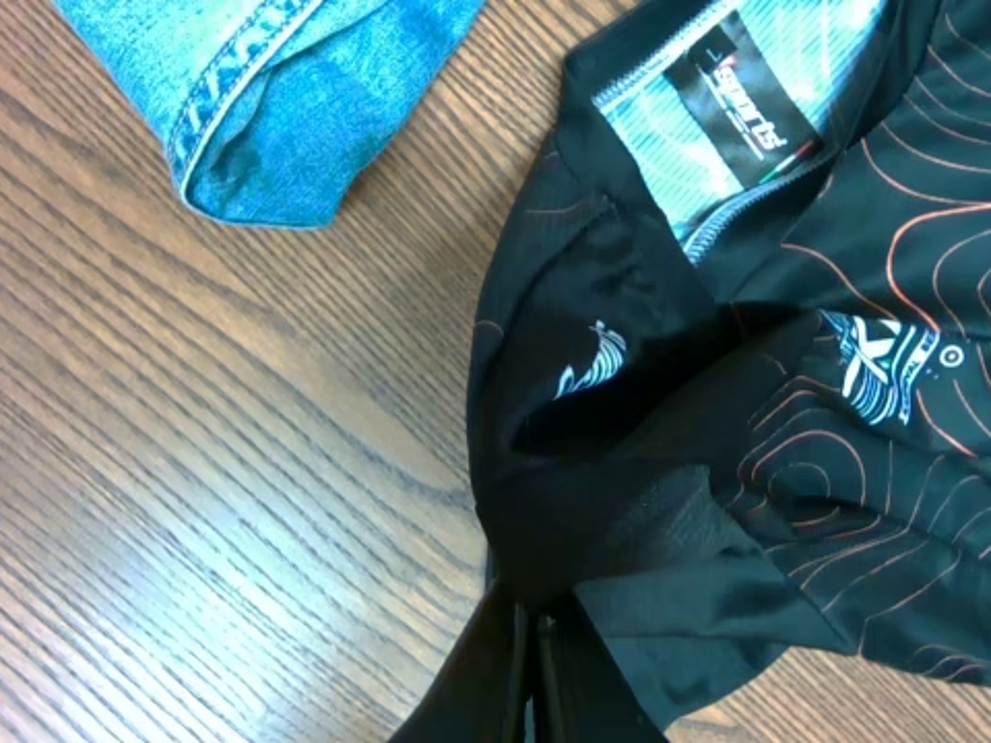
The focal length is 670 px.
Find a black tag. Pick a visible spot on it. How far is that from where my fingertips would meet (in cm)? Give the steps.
Where the fingertips would meet: pixel (528, 610), depth ≈ 9.5 cm
Black tag: pixel (754, 124), depth ≈ 21.9 cm
Forward = object depth − fingertip depth = 21.9 − 9.5 = 12.4 cm
Right of the fingertips ≈ 7.3 cm
Down from the fingertips ≈ -11.5 cm
Distance = √(forward² + right² + down²) = √(12.4² + 7.3² + (-11.5)²) = 18.4 cm
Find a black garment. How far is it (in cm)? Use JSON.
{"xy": [870, 465], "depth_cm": 23.4}
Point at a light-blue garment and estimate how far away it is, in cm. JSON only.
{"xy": [273, 85], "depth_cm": 19.6}
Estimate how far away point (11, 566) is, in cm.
22.5
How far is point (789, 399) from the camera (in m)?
0.230
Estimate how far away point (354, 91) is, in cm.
19.8
